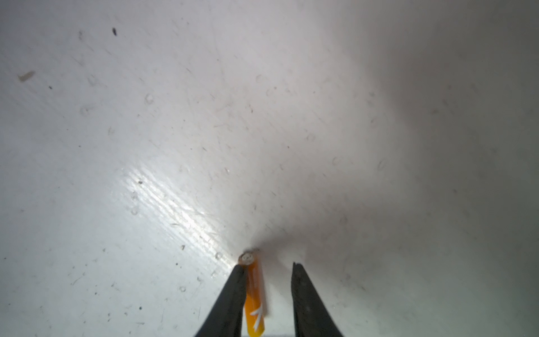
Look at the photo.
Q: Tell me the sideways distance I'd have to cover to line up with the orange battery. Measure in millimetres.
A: 7 mm left
